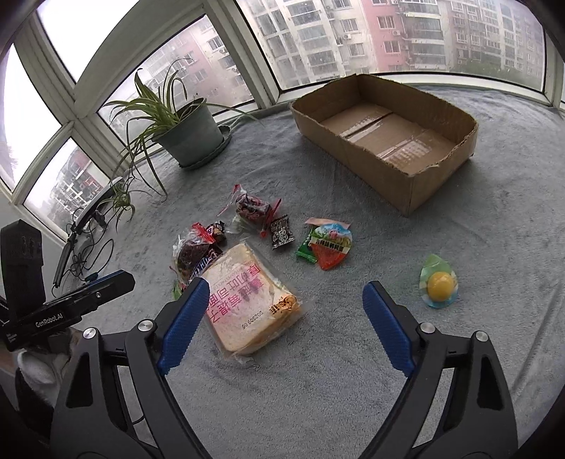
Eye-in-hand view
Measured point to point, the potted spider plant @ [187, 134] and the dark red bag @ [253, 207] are 0.25 m apart.
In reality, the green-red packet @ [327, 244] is 0.04 m wide.
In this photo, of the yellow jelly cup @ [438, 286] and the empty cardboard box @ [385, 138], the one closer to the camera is the yellow jelly cup.
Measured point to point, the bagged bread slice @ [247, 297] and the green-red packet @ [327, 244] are 0.09 m apart.
